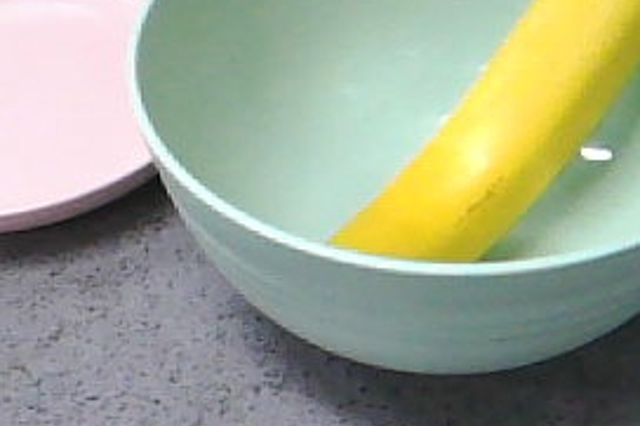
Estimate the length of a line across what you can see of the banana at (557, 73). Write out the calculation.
Real size ~ 4.0 cm
Opposite edges: (508, 33), (605, 111)
Size in the image = sqrt((605 - 508)**2 + (111 - 33)**2) = 124 px
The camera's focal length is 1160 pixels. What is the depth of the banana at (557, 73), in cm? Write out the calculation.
Depth = focal length * real size / size in the image = 1160 * 4.0 / 124 = 37.4 cm
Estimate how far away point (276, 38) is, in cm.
41.6
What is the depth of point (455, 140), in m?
0.379
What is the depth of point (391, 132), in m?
0.441
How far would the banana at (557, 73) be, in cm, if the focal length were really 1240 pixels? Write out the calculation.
Depth = focal length * real size / size in the image = 1240 * 4.0 / 124 = 40.0 cm
